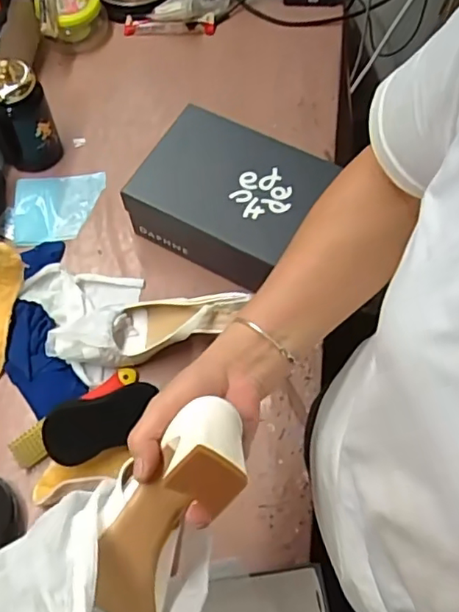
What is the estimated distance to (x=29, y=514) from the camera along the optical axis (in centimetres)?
61.6

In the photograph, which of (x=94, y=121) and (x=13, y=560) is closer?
(x=13, y=560)

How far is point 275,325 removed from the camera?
1.464ft

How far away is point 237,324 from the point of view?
456mm

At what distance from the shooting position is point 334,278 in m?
0.45

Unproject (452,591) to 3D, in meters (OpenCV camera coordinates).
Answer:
(0.124, 0.159, 0.338)

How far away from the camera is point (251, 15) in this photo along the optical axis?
93.7 cm

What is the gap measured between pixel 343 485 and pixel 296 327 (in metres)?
0.12

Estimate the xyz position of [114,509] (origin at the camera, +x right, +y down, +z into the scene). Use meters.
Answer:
(-0.079, 0.139, 0.400)

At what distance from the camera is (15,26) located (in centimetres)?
79.6

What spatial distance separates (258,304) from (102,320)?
0.890 ft

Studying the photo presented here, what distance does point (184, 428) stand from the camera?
396 millimetres

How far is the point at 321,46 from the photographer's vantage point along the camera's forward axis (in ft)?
3.06

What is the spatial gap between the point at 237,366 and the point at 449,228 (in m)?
0.19

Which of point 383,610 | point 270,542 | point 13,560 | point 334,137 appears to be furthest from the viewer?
point 334,137

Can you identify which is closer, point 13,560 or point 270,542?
point 13,560

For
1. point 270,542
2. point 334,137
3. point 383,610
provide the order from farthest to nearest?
point 334,137
point 270,542
point 383,610

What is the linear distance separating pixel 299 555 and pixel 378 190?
1.242 ft

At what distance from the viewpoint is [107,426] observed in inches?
24.12

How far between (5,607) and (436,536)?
27.4cm

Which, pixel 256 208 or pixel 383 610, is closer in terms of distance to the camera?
pixel 383 610

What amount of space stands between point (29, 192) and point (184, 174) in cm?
24.1

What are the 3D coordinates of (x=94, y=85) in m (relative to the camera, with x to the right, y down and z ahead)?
(-0.209, -0.341, 0.889)
